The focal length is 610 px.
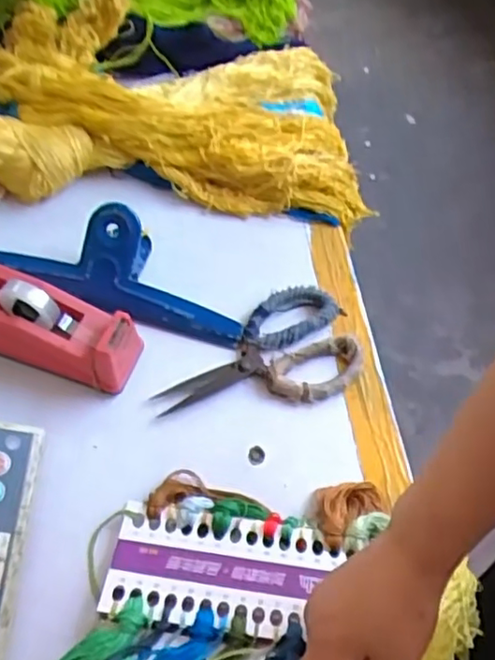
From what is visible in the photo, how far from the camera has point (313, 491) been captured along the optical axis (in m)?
0.550

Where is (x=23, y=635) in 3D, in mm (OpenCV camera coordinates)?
(-176, 240, 501)

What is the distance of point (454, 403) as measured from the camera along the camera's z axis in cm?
131.4

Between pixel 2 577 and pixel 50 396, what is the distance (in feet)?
0.552

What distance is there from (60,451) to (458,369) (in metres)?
1.017

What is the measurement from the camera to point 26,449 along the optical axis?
522 millimetres

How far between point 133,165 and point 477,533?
0.532 metres

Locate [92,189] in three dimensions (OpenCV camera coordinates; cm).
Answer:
(-17.8, -16.1, 70.1)

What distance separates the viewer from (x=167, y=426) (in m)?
0.569

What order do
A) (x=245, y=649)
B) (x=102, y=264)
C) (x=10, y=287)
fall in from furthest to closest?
(x=102, y=264)
(x=10, y=287)
(x=245, y=649)

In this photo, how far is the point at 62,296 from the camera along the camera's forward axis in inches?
22.20

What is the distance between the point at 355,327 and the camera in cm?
62.7

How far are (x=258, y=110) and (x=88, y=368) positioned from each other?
0.380m

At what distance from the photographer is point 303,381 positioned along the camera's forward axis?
1.922ft

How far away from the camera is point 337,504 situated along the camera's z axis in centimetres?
51.8

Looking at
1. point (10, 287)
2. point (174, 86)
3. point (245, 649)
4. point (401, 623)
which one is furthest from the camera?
point (174, 86)

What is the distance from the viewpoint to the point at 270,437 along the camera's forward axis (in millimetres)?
568

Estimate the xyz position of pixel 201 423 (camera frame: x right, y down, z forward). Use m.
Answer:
(-0.042, 0.085, 0.569)

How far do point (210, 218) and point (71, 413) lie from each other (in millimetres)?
262

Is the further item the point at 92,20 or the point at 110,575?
the point at 92,20

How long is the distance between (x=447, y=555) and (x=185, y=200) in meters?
0.467

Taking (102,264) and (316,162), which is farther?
(316,162)

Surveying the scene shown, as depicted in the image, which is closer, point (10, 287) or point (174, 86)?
point (10, 287)
